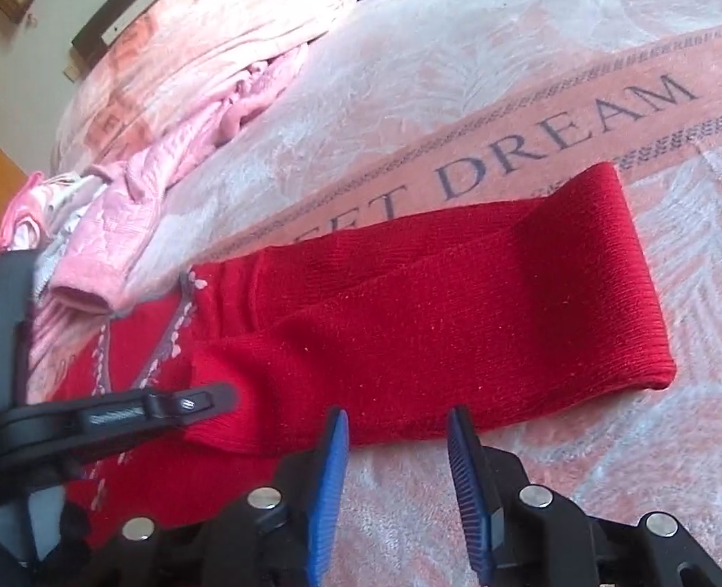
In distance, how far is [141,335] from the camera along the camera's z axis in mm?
382

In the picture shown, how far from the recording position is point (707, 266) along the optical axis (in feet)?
0.481

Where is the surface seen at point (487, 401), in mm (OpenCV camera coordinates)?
(51, 44, 163)

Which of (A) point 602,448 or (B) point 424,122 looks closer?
(A) point 602,448

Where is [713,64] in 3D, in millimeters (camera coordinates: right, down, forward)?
(263, -182, 205)

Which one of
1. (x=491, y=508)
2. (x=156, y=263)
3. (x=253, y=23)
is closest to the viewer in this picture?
(x=491, y=508)

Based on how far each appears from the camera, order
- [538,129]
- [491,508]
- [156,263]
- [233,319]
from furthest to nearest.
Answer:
[156,263], [233,319], [538,129], [491,508]

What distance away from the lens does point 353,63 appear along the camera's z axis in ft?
1.795

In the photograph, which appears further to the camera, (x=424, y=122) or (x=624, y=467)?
(x=424, y=122)

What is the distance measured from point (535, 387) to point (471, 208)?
0.118 metres

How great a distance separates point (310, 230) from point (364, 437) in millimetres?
188

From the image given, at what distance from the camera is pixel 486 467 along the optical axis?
0.086m

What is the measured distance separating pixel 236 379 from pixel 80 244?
0.405 meters

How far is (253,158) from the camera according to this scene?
506mm

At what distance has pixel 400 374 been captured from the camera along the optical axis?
0.629 ft

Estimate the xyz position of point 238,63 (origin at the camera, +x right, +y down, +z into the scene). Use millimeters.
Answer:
(-235, -429, 690)

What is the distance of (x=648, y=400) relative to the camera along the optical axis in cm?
13.5

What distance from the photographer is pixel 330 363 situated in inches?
8.59

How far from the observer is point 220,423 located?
228mm

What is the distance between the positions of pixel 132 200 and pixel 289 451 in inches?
19.79

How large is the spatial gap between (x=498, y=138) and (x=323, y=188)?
6.21 inches

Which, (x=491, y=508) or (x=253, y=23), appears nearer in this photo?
(x=491, y=508)

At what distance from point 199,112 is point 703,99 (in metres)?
0.738
